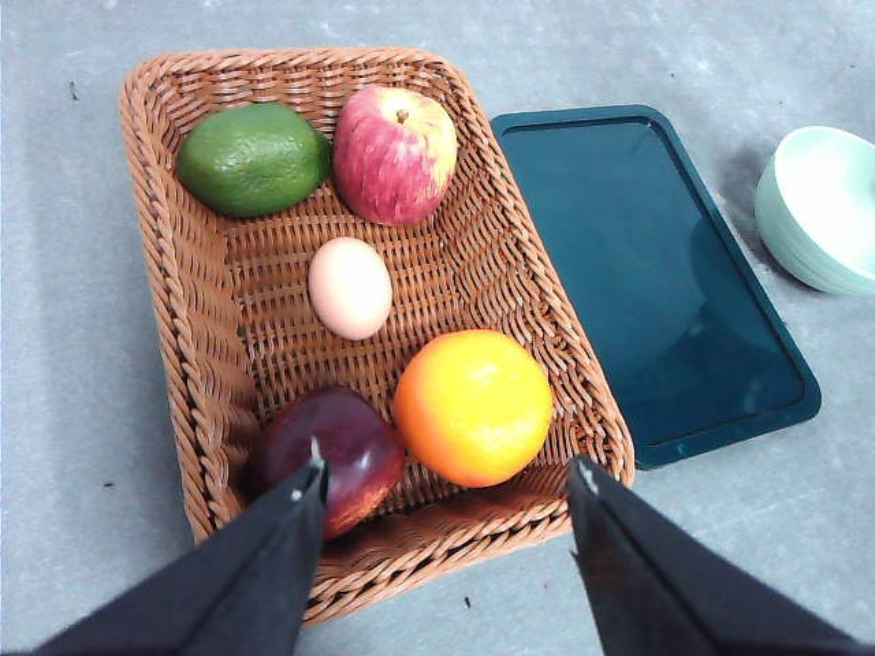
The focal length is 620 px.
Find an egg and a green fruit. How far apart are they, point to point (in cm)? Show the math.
Egg: pixel (347, 280), depth ≈ 31.9 cm
Green fruit: pixel (250, 160), depth ≈ 32.5 cm
Offset across the image ≈ 8.1 cm
Depth offset = 32.5 − 31.9 = 0.6 cm
Distance = √(offset across the image² + depth offset²) = √(8.1² + 0.6²) = 8.1 cm
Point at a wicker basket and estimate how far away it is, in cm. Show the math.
Location: (244, 342)
Edge pixels: (166, 365), (534, 231)
Size in pixels = √((534 − 166)² + (365 − 231)²) = 392 px
Actual size ≈ 19.8 cm
Depth = focal length × actual size ÷ size in pixels = 620 × 19.8 ÷ 392 = 31.3 cm
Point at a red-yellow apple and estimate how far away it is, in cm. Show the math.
Location: (397, 146)
Edge pixels: (387, 222), (401, 89)
Size in pixels = √((401 − 387)² + (222 − 89)²) = 134 px
Actual size ≈ 7.5 cm
Depth = focal length × actual size ÷ size in pixels = 620 × 7.5 ÷ 134 = 34.7 cm
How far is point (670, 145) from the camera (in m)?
0.496
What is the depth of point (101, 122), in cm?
38.5
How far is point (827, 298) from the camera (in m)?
0.472
